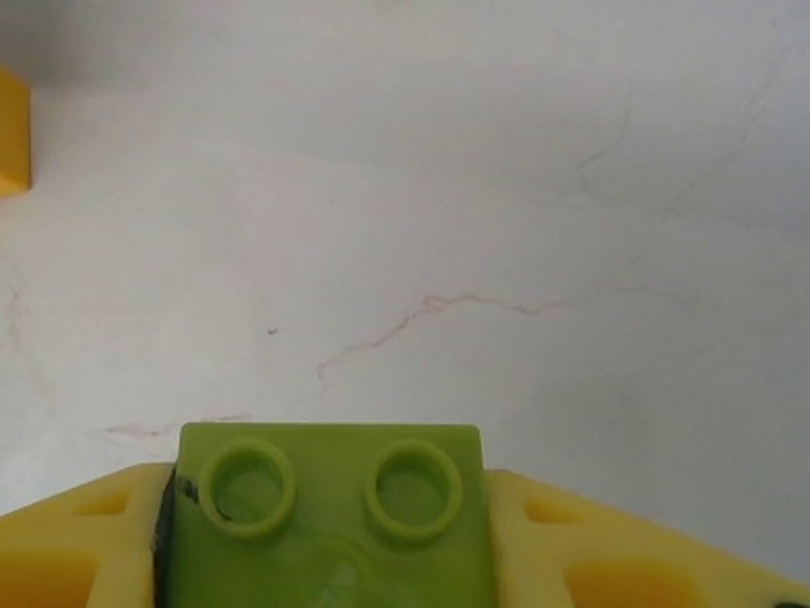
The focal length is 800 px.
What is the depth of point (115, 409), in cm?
19.1
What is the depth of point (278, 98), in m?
0.199
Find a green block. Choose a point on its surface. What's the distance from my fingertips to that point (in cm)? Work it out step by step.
Where the fingertips would meet: at (329, 509), depth ≈ 9.4 cm
Green block: at (329, 588), depth ≈ 7.5 cm
Ahead = object depth − fingertip depth = 7.5 − 9.4 = -1.9 cm
Right of the fingertips ≈ 0.0 cm
Down from the fingertips ≈ 0.1 cm
Straight-line distance = √(ahead² + right² + down²) = √((-1.9)² + 0.0² + 0.1²) = 1.9 cm
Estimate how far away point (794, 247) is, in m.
0.157
